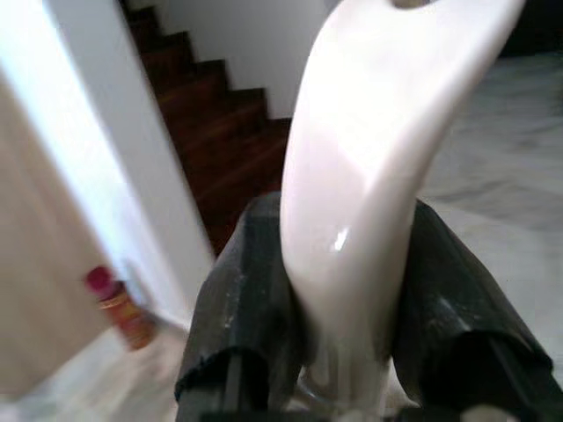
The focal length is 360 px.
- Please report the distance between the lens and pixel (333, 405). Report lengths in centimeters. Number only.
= 6.9
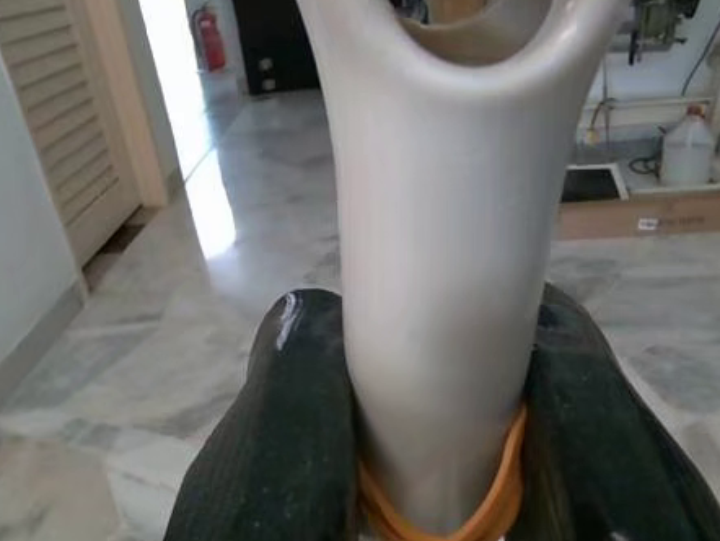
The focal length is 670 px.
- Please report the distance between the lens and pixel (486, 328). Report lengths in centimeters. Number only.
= 6.3
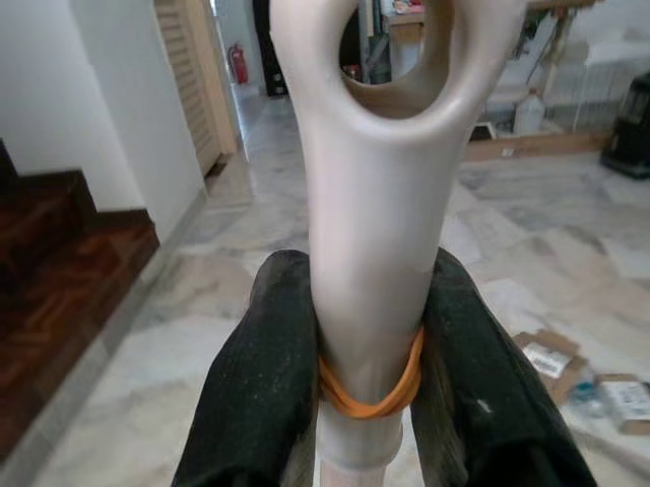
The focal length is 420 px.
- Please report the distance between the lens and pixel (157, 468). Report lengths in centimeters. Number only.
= 85.8
